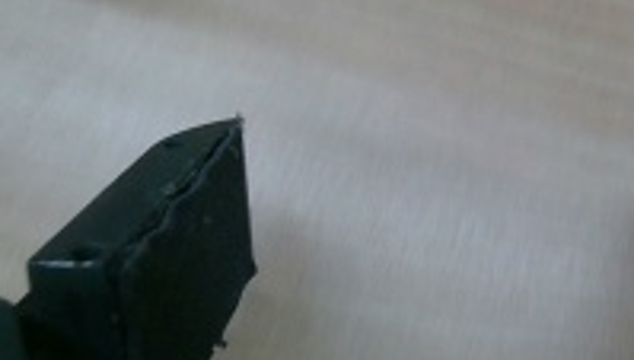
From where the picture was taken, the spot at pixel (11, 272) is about 4.9 in away.
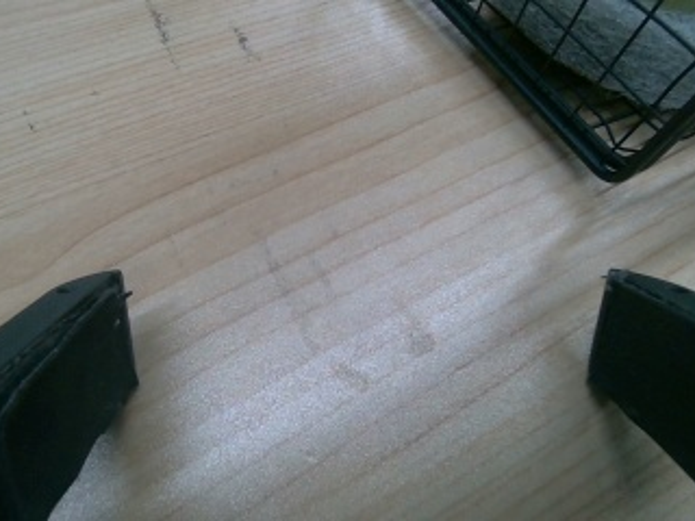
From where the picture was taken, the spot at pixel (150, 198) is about 4.5 in away.
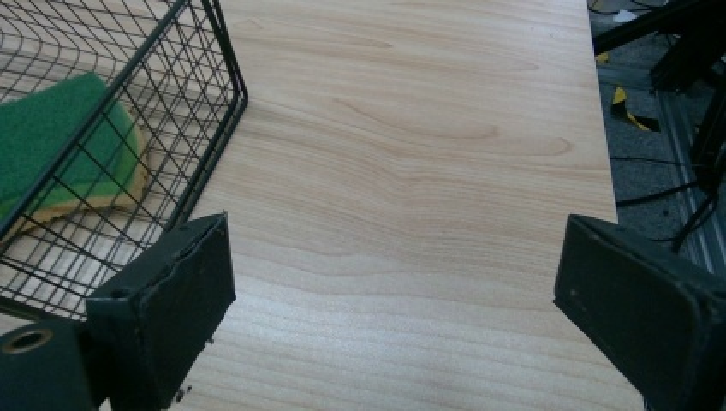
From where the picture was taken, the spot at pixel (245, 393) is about 5.8 in away.
